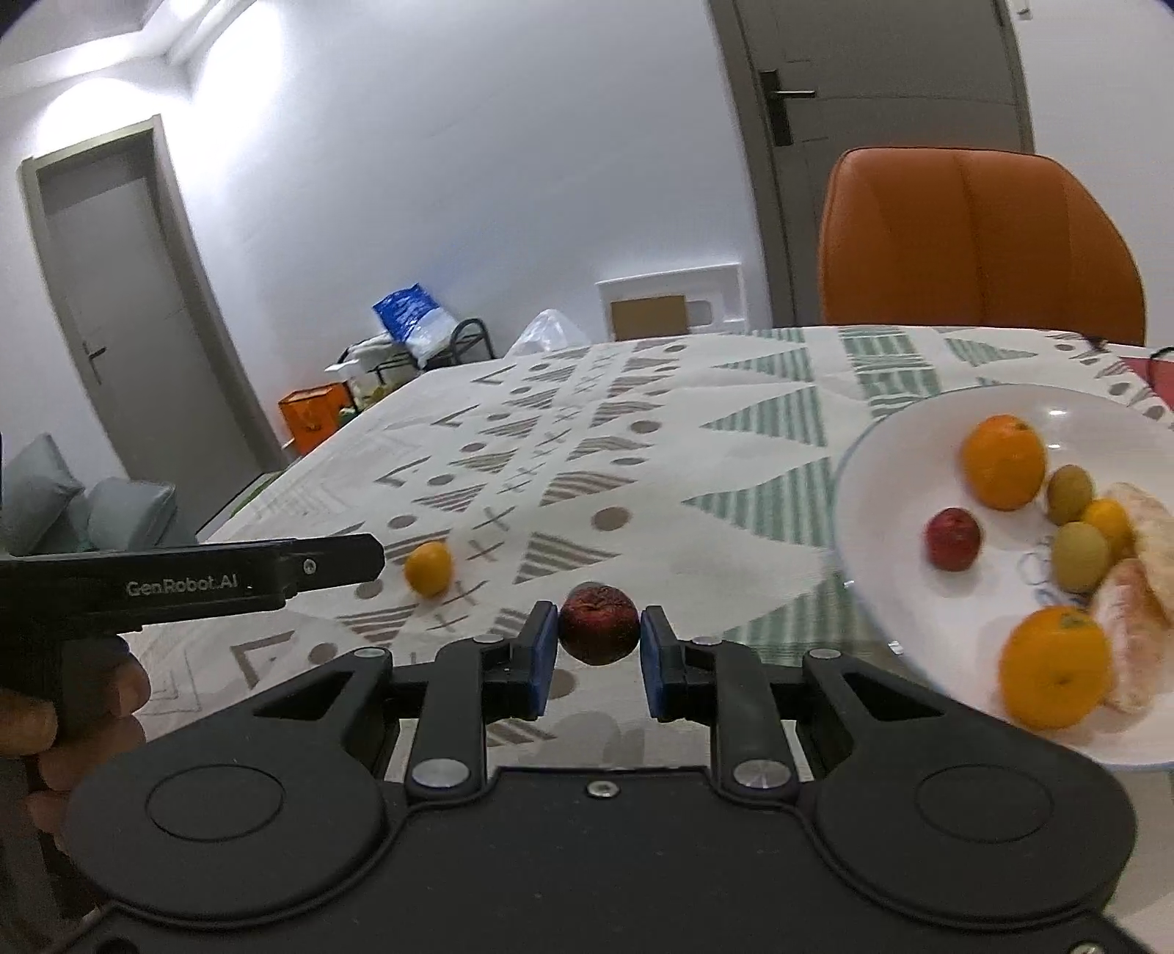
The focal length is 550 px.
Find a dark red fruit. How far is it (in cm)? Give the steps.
Pixel: (599, 622)
Edges: (596, 665), (603, 585)
Size in pixels = sqrt((603 - 596)^2 + (665 - 585)^2) = 80 px
Actual size ≈ 2.0 cm
Distance from the camera = focal length * actual size / size in pixels = 550 * 2.0 / 80 = 13.8 cm
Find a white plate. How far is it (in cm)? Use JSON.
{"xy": [881, 470], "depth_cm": 20.6}
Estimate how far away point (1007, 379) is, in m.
0.28
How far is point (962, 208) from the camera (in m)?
0.52
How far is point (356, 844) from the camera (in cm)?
4.1
